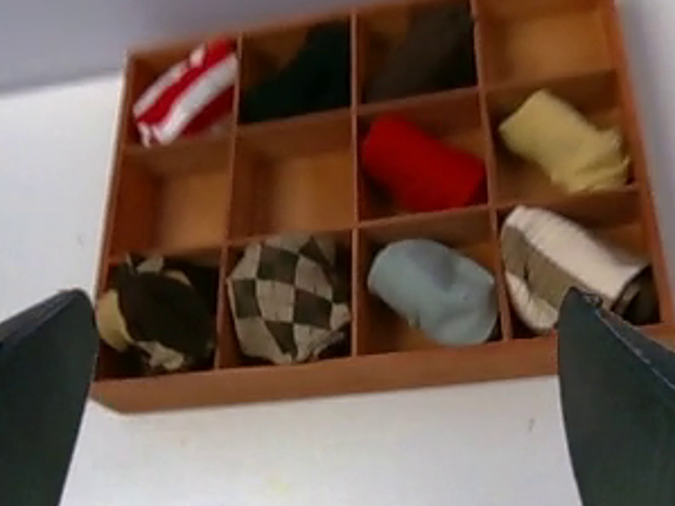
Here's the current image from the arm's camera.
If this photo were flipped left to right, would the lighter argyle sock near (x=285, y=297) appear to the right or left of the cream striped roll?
Right
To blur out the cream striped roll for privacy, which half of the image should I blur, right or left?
Right
